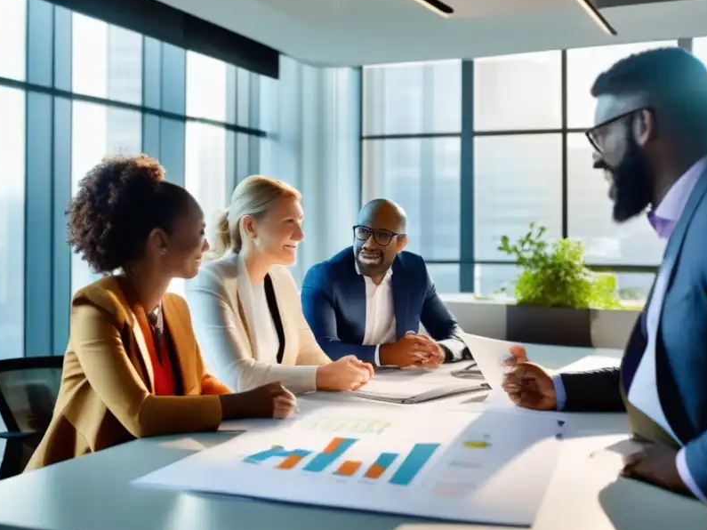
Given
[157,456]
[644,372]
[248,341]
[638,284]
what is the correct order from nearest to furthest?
[644,372]
[157,456]
[248,341]
[638,284]

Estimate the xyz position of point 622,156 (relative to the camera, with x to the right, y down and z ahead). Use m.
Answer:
(0.48, -0.19, 1.47)

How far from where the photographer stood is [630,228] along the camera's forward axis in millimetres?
8940

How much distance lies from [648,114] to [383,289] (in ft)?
7.36

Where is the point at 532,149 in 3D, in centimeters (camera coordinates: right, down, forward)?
(203, -131, 942)

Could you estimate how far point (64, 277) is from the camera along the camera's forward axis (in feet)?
18.8

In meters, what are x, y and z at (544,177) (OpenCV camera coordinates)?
(2.18, -1.00, 9.43)

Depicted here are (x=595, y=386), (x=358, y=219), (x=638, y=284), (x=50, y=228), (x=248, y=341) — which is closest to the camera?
(x=595, y=386)

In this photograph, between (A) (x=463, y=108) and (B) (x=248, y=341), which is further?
(A) (x=463, y=108)

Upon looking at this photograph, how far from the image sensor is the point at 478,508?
48.8 inches

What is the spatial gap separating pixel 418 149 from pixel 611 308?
5894 millimetres

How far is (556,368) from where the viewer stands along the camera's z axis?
9.79 feet

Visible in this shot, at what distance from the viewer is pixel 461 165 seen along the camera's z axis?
9.64 metres

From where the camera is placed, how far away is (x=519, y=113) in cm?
956

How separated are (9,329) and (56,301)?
41cm

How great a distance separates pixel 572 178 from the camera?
912 cm

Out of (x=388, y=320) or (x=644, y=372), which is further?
(x=388, y=320)

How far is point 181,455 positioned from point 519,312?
9.24ft

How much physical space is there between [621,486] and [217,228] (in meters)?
1.88

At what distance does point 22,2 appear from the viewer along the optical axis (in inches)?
208

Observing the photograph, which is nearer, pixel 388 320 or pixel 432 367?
pixel 432 367

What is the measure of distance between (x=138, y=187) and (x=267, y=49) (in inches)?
239

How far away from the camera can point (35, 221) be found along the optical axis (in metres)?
5.46
